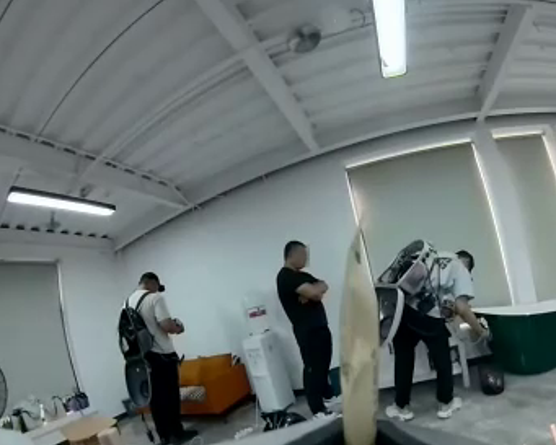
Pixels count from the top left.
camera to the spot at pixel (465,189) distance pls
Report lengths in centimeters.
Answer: 234 cm
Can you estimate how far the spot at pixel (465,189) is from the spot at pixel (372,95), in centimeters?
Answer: 145 cm
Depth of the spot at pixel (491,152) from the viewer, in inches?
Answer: 88 in
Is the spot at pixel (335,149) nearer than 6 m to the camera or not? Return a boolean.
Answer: true
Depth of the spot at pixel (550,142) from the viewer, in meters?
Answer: 1.94 m
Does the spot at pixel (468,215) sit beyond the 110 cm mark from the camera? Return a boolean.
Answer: true
